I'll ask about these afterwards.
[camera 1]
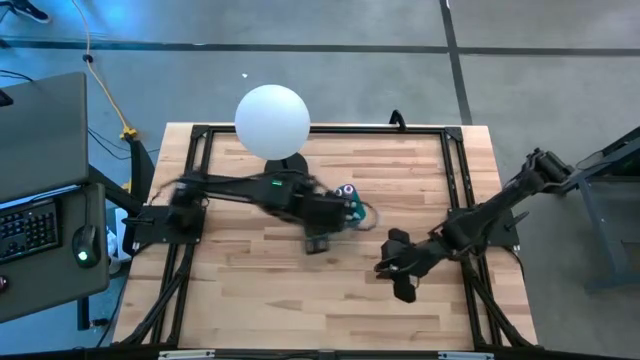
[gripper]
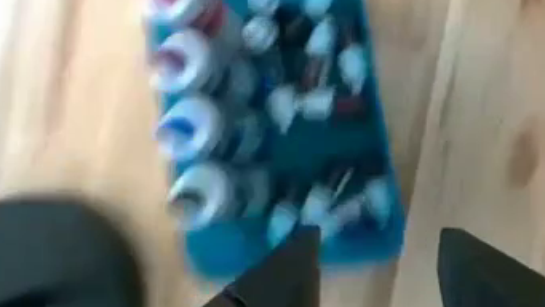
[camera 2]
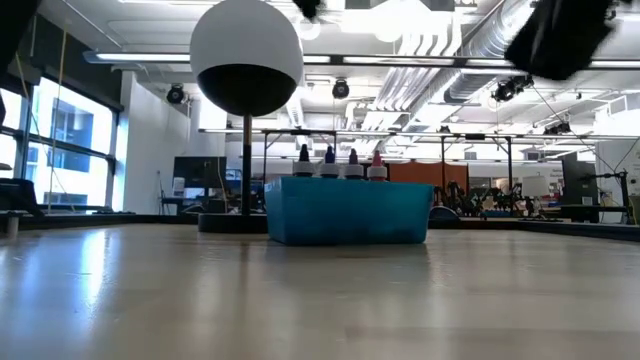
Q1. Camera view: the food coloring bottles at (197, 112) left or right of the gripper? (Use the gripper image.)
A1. Left

